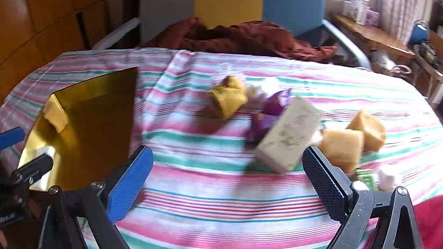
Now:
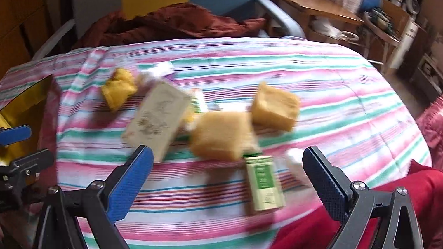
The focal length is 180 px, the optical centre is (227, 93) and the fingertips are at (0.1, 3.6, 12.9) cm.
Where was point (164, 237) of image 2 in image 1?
[284, 244]
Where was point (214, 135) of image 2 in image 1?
[339, 148]
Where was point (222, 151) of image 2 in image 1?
[347, 162]
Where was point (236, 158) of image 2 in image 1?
[352, 169]
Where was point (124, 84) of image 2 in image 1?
[238, 93]
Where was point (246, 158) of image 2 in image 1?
[356, 170]
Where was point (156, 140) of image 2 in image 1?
[296, 151]
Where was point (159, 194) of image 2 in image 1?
[280, 203]
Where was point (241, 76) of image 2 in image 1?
[332, 101]
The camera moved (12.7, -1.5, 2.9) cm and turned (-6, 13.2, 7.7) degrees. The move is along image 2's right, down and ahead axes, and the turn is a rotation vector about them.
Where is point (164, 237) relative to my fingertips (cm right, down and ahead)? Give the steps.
Same point in image 1: (284, 244)
Lens distortion: too large to triangulate
Estimated depth ≈ 15.2 cm
Right of the camera ≈ -7.4 cm
Down from the camera ≈ 16.9 cm
Offset = (right, down, depth) - fingertips = (-7.4, 16.9, 15.2) - (0.1, 3.6, 12.9) = (-7.5, 13.3, 2.3) cm
Would closing now pinch that exact spot? no
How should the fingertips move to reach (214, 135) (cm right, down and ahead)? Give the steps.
Same point in image 1: (339, 148)
Lens distortion: too large to triangulate
Estimated depth ≈ 21.4 cm
Right of the camera = (x - centre x) · depth / focal length = (214 - 227) · 21.4 / 180 = -1.5 cm
Down from the camera = (y - centre y) · depth / focal length = (135 - 93) · 21.4 / 180 = 5.0 cm
Offset = (right, down, depth) - fingertips = (-1.5, 5.0, 21.4) - (0.1, 3.6, 12.9) = (-1.6, 1.4, 8.5) cm
Would closing now pinch that exact spot? no
